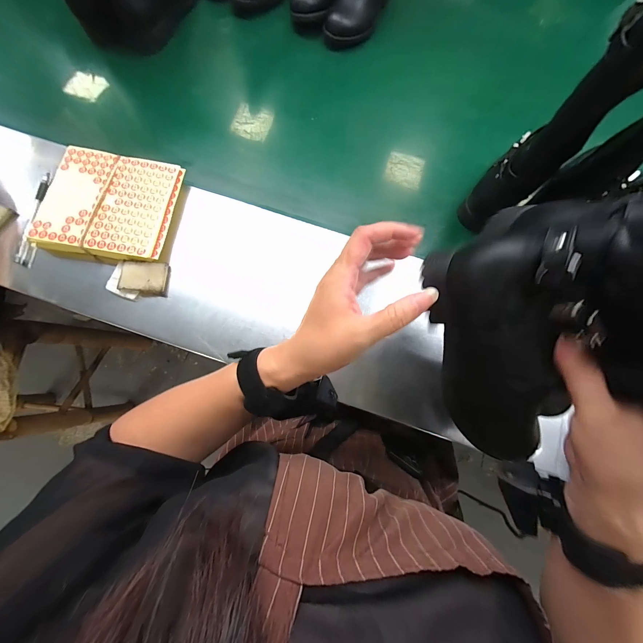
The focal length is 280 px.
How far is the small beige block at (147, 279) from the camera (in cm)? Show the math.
Edge pixels: (118, 279), (169, 279)
True size ≈ 7.3 cm
Size in pixels = 169 - 118 = 51 px
Depth = focal length * true size / size in pixels = 280 * 7.3 / 51 = 40.1 cm
